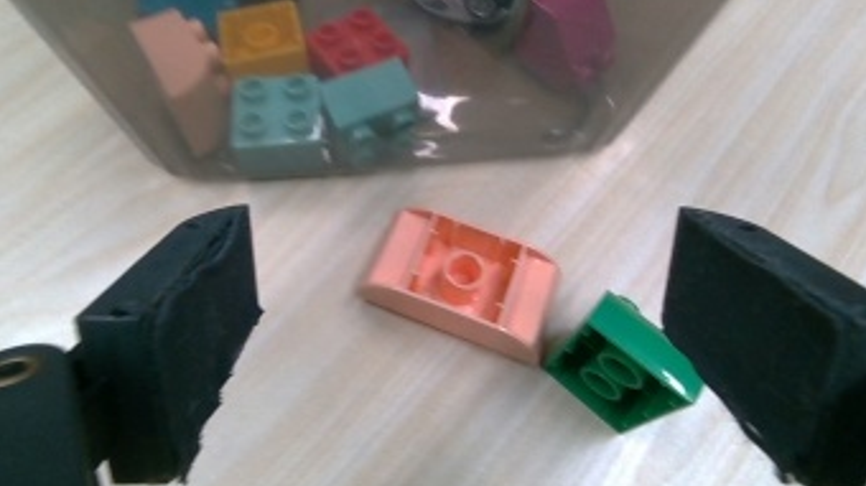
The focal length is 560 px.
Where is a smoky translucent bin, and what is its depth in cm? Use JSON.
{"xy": [64, 21], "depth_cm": 13.8}
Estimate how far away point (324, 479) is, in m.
0.167
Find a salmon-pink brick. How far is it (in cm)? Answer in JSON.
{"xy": [459, 281], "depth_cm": 18.3}
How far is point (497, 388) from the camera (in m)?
0.182
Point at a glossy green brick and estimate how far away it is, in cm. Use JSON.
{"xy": [620, 362], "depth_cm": 15.7}
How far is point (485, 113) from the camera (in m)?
0.193
